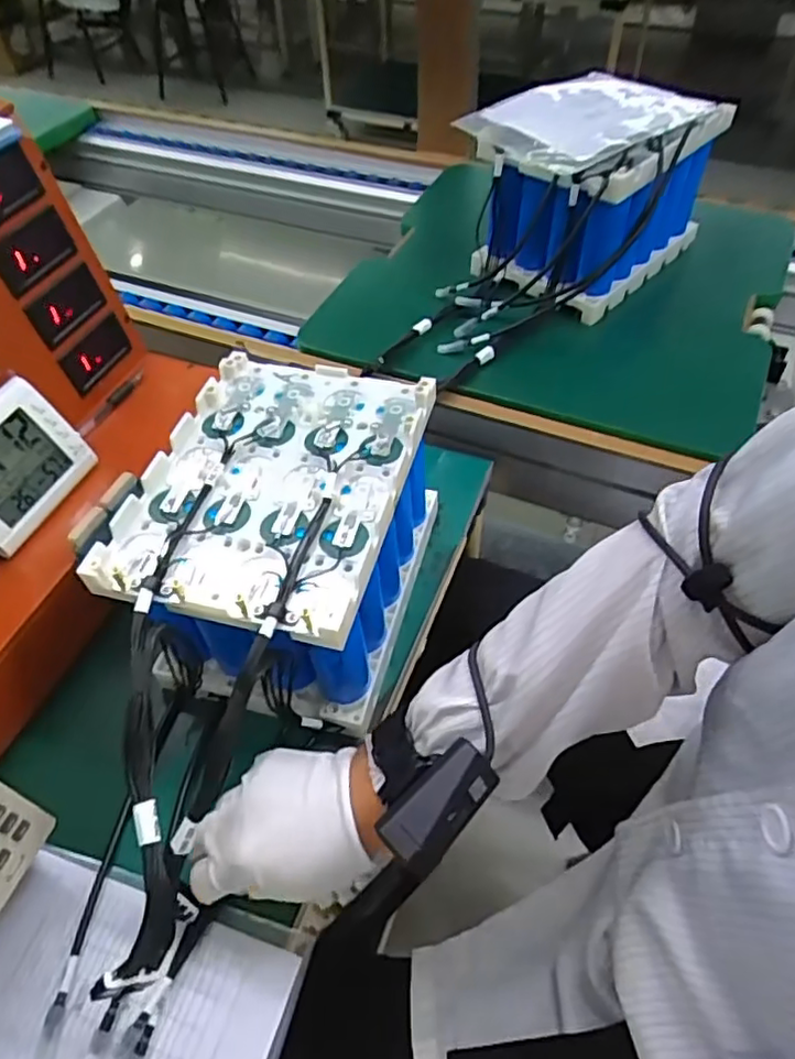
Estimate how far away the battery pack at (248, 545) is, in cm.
52.8
